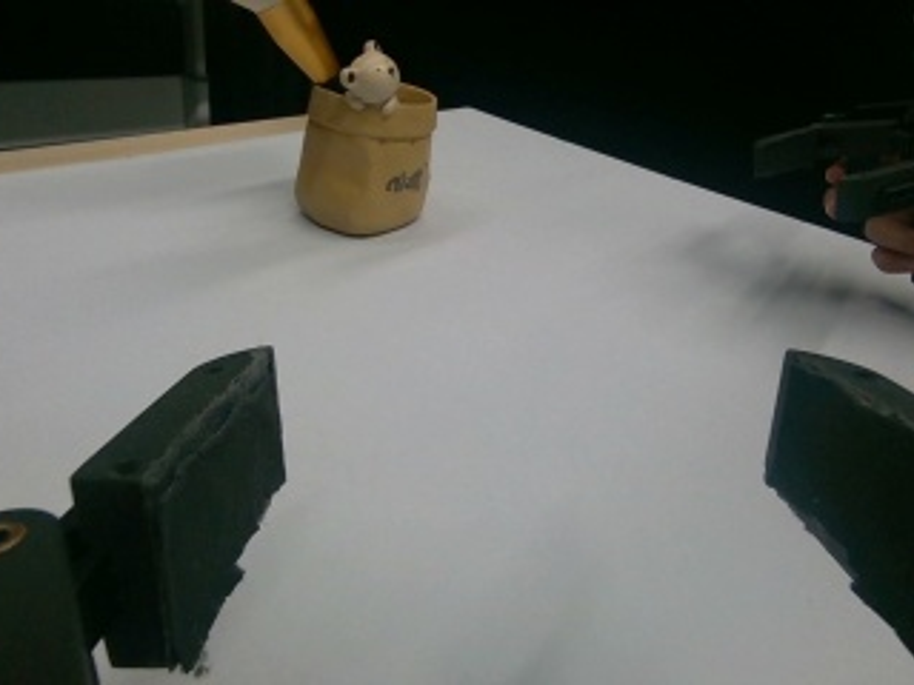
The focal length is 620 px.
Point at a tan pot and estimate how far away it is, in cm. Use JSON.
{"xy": [364, 161], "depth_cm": 35.0}
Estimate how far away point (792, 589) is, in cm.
20.9
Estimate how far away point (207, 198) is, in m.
0.382
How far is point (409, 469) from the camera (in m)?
0.224
